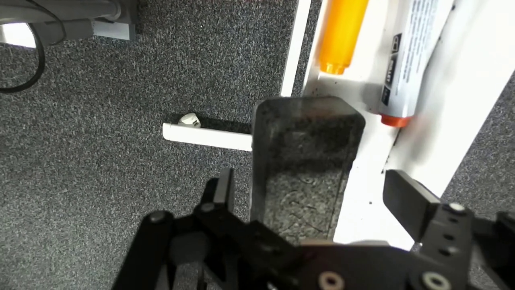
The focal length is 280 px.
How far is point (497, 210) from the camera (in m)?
1.184
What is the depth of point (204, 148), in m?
1.068
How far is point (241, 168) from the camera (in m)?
1.110
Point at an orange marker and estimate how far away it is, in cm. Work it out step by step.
Position in the image: (338, 61)
Edges: (325, 30), (357, 39)
Size in pixels = √((357 − 325)² + (39 − 30)²) = 33 px
Real size ≈ 1.6 cm
Depth = focal length × real size ÷ size in pixels = 280 × 1.6 ÷ 33 = 13.6 cm
